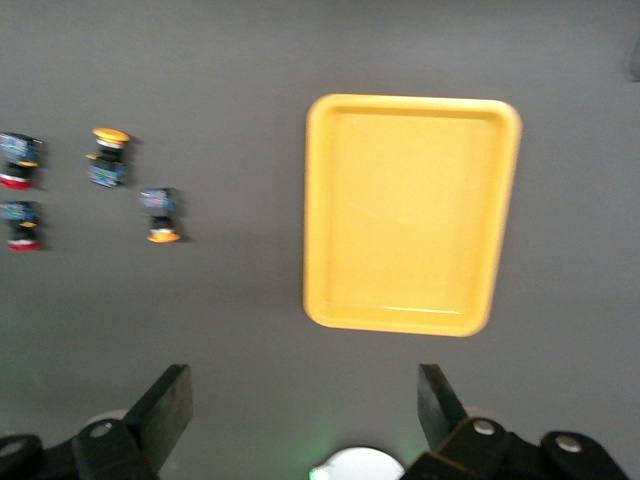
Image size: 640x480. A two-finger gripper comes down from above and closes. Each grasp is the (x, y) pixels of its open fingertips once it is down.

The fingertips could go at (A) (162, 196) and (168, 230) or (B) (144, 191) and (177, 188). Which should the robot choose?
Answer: B

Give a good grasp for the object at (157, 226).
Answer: [[145, 211], [183, 215]]

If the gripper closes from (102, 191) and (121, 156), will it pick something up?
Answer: No

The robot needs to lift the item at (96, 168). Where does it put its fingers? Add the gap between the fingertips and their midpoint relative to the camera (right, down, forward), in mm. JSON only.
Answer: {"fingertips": [[95, 150], [130, 163]], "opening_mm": 56, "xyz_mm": [-310, -124, 568]}

